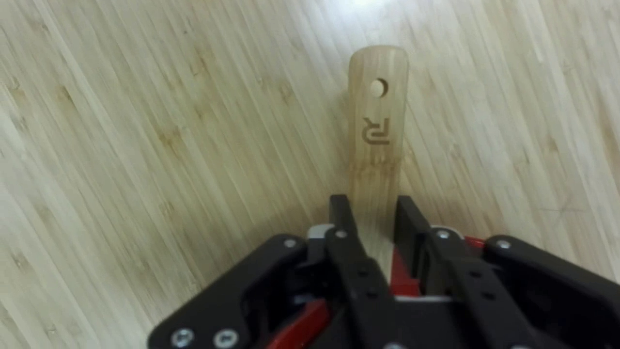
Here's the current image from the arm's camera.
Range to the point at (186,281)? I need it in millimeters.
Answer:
224 millimeters.
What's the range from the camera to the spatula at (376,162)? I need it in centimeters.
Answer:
15.4 centimeters.
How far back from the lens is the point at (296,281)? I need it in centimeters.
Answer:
11.8 centimeters.
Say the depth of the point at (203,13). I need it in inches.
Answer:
Depth: 7.8 inches.
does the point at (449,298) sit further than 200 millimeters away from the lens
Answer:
No.
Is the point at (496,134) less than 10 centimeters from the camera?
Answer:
No.
